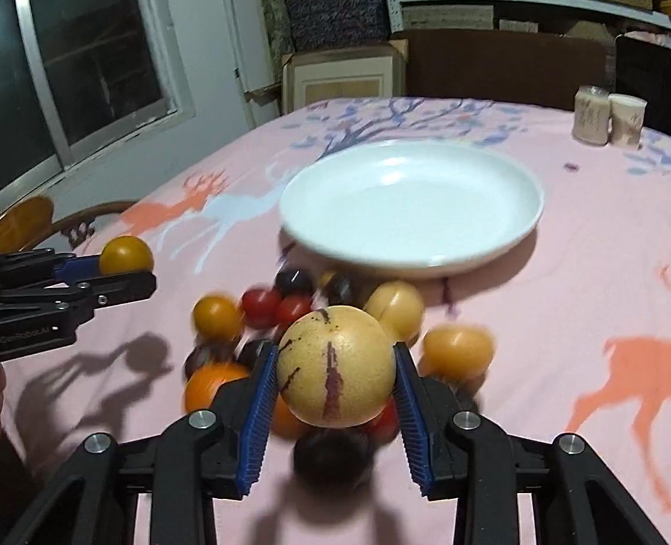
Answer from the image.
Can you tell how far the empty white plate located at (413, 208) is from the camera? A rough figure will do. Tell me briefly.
35 cm or so.

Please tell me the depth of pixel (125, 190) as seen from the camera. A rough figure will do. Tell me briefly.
Approximately 124 cm.

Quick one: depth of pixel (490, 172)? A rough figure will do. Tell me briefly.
The depth is 36 cm.

